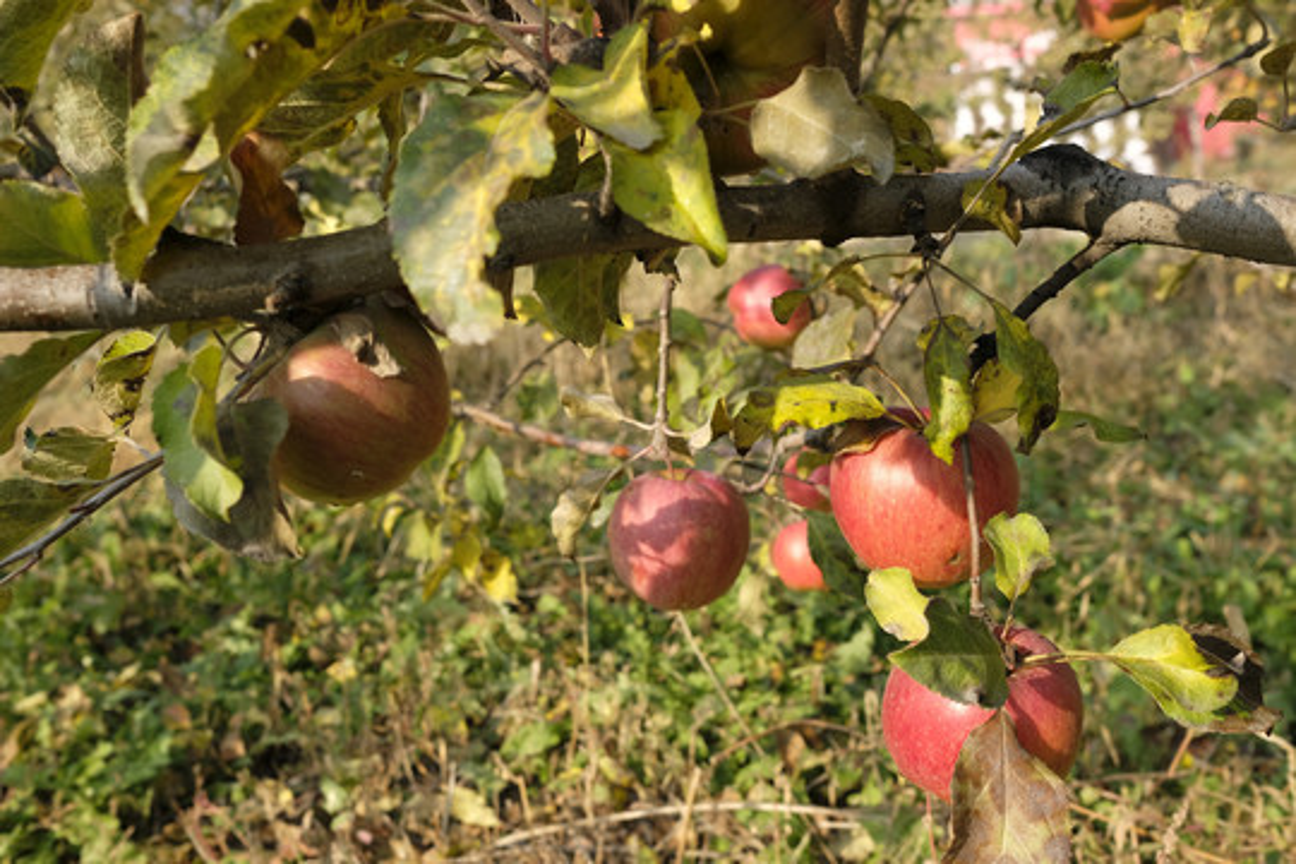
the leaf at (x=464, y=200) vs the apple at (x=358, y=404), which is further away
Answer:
apple
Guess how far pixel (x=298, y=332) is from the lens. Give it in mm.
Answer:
509
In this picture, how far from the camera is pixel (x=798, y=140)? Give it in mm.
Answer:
452
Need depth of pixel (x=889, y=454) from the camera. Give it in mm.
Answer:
603
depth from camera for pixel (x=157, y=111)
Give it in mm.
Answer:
381
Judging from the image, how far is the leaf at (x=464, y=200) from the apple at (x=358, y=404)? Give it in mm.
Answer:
141
